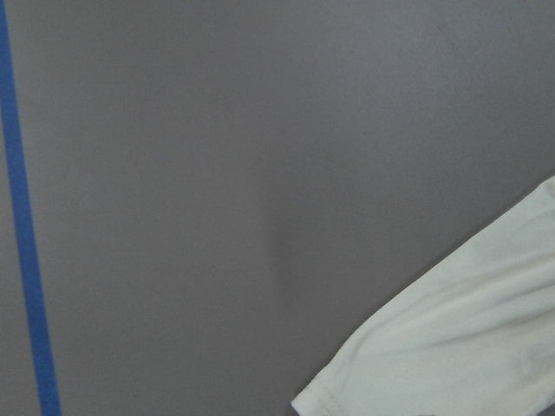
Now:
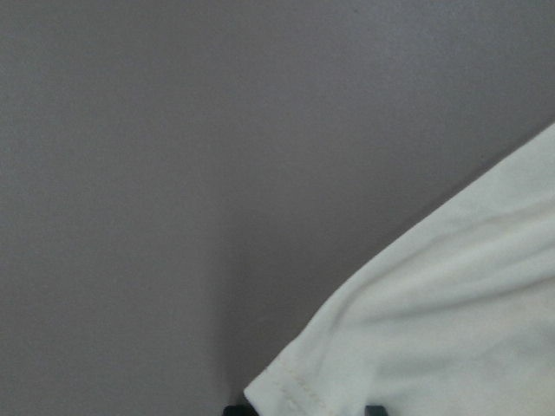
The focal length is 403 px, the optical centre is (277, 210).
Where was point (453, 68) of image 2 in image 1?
[435, 172]
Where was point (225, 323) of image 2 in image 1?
[277, 354]
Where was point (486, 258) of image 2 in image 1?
[461, 309]
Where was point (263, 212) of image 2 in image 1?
[302, 275]
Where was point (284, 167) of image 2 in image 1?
[317, 243]
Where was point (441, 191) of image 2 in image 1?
[428, 260]
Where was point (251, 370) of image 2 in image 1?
[295, 389]
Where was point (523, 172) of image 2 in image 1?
[487, 246]
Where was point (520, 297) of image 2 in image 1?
[487, 337]
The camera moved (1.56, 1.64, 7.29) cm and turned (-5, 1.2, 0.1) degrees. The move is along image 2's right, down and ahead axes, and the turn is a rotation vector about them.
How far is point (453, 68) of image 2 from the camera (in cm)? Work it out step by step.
Match in image 1: (435, 172)
Lens distortion: small
Without the rotation = (435, 172) rotated by (5, -1.2, -0.1) degrees = (427, 136)
Parallax in y = 136 − 68 = 68 px
Pixels from centre = 136 − 210 = -74 px
Depth = (focal length × move down − pixels from centre × move ahead) ÷ parallax = (403 × 1.64 − (-74) × 7.29) ÷ 68 = (660.92 − (-539.46)) ÷ 68 = 1200.38 ÷ 68 = 17.7 cm
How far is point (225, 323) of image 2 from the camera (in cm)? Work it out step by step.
Match in image 1: (277, 354)
Lens distortion: small
Without the rotation = (277, 354) rotated by (5, -1.2, -0.1) degrees = (269, 315)
Parallax in x = 269 − 225 = 44 px
Pixels from centre = 269 − 277 = -8 px
Depth = (focal length × move right − pixels from centre × move ahead) ÷ parallax = (403 × 1.56 − (-8) × 7.29) ÷ 44 = (628.68 − (-58.32)) ÷ 44 = 687 ÷ 44 = 15.6 cm
